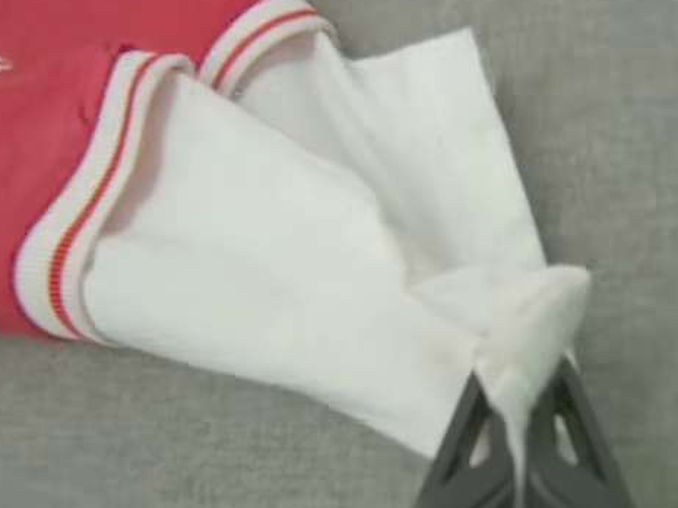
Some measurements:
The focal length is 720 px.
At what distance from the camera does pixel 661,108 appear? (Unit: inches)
5.4 in

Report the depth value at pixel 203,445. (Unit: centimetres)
15.1 cm

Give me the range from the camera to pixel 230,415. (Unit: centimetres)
15.2 cm

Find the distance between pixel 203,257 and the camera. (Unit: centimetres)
16.1 cm

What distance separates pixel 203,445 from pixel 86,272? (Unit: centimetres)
4.8 cm

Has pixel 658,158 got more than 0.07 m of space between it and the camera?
Yes

